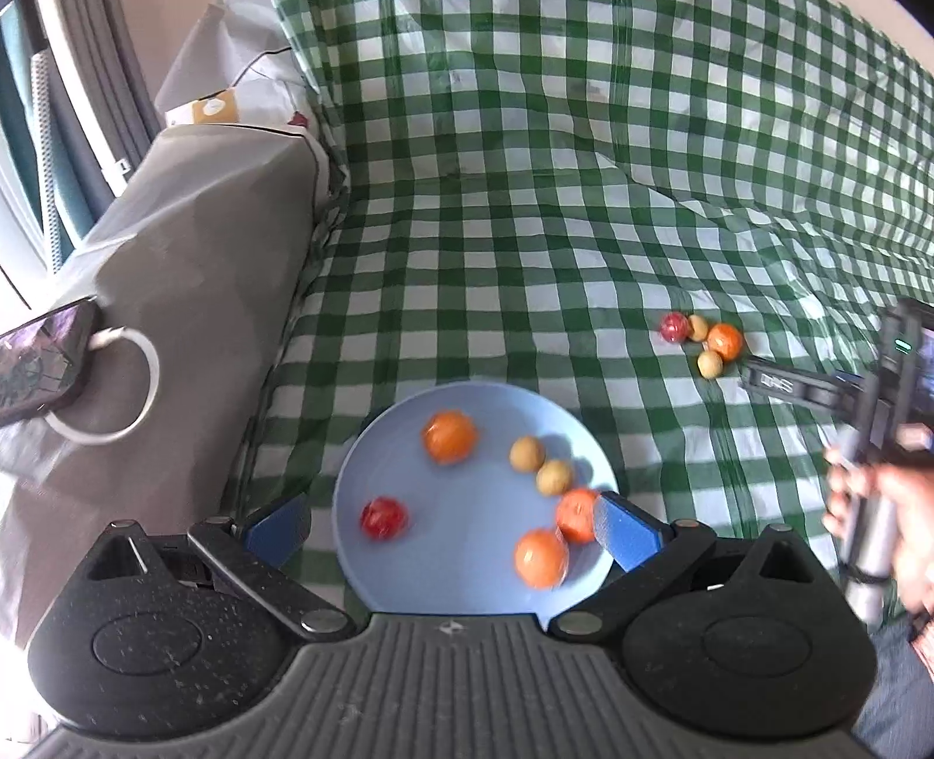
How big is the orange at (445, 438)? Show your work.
True size ≈ 3.8 cm
Edges: (425, 449), (473, 425)
Apparent size = √((473 − 425)² + (449 − 425)²) = 54 px
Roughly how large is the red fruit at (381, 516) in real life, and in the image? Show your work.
True size ≈ 2.8 cm
Edges: (370, 501), (396, 535)
Apparent size = √((396 − 370)² + (535 − 501)²) = 43 px
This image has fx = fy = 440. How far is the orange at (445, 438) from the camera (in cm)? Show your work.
Distance from the camera = focal length × true size ÷ apparent size = 440 × 3.8 ÷ 54 = 31.0 cm
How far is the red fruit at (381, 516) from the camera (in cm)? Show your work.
Distance from the camera = focal length × true size ÷ apparent size = 440 × 2.8 ÷ 43 = 28.7 cm
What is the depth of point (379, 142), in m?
0.493
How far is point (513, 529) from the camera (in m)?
0.289
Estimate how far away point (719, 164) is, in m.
0.482
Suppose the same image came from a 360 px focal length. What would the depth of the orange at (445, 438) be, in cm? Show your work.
Distance from the camera = focal length × true size ÷ apparent size = 360 × 3.8 ÷ 54 = 25.3 cm
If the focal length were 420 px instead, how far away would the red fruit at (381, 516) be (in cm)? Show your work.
Distance from the camera = focal length × true size ÷ apparent size = 420 × 2.8 ÷ 43 = 27.3 cm
